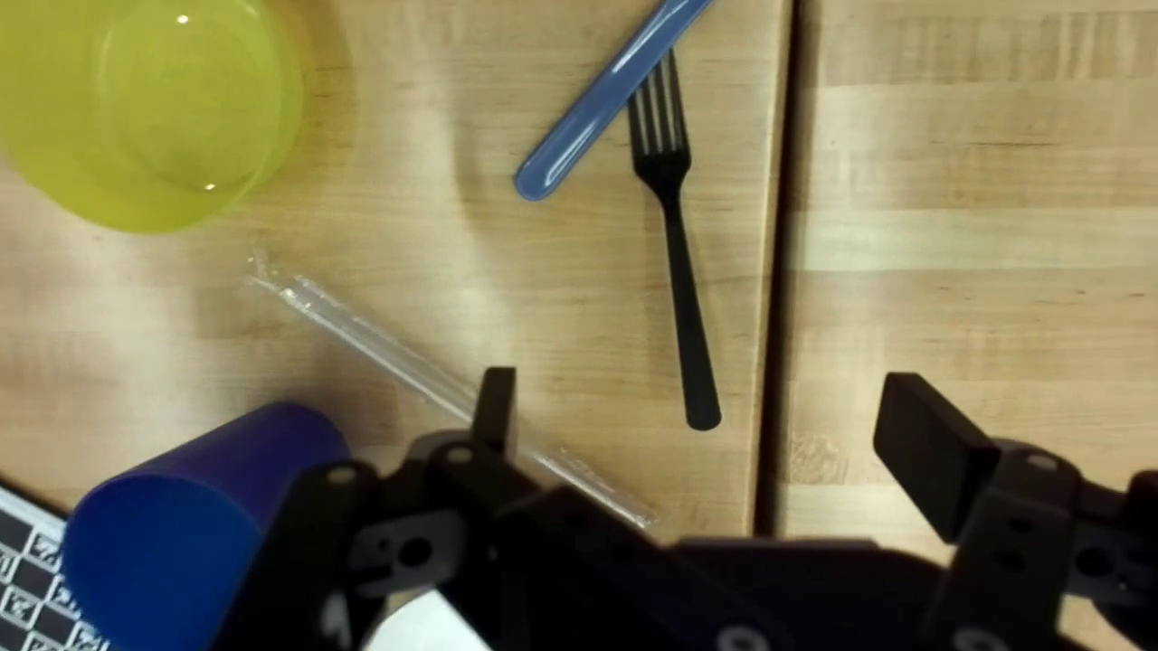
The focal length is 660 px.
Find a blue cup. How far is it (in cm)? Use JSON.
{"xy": [172, 542], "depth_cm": 29.0}
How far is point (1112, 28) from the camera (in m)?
0.271
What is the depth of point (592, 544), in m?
0.087
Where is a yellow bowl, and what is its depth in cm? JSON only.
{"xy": [200, 109], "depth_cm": 29.5}
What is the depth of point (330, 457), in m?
0.307
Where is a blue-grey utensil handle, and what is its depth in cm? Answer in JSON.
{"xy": [589, 117], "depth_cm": 28.3}
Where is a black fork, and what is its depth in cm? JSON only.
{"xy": [688, 316], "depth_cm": 28.1}
